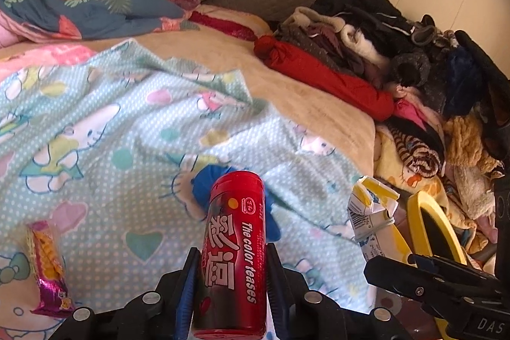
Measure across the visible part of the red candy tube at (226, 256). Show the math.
Physical size ≈ 3.0 cm
Opposite edges: (200, 254), (266, 259)
Size in pixels = √((266 - 200)² + (259 - 254)²) = 66 px
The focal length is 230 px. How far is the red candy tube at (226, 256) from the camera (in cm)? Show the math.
Depth = focal length · physical size / size in pixels = 230 · 3.0 / 66 = 10.5 cm
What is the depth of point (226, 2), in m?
1.08
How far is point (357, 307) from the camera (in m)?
0.18
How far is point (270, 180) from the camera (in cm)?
26.3
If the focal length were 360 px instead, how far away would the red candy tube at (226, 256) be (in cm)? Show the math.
Depth = focal length · physical size / size in pixels = 360 · 3.0 / 66 = 16.4 cm
